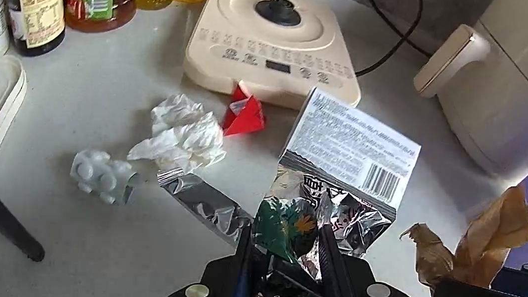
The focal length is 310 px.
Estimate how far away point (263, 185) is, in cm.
22.4
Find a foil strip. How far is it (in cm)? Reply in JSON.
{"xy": [205, 204], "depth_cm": 17.0}
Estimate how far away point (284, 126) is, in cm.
26.6
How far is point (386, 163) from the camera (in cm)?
23.3
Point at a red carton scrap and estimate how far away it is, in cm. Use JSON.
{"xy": [243, 115], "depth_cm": 22.9}
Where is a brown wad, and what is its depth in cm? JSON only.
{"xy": [479, 237], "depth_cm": 12.2}
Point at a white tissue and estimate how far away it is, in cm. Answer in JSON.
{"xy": [181, 137], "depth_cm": 20.5}
